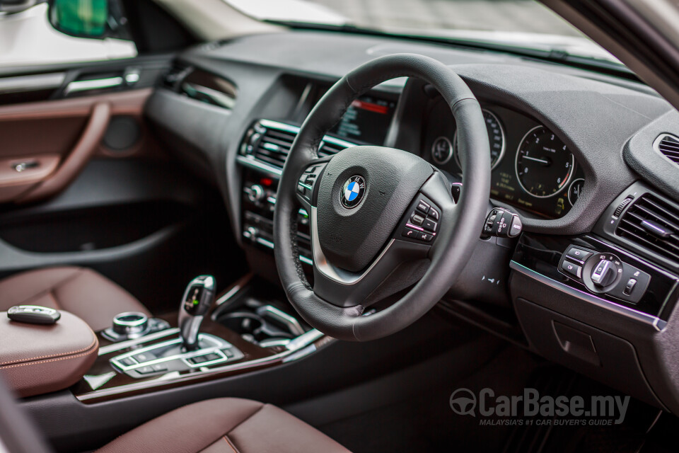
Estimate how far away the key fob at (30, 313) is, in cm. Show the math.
Edge pixels: (7, 311), (60, 317)
Physical size ≈ 10.8 cm
Apparent size = √((60 − 7)² + (317 − 311)²) = 53 px
Focal length ≈ 650 px
Depth = focal length × physical size ÷ apparent size = 650 × 10.8 ÷ 53 = 132.5 cm
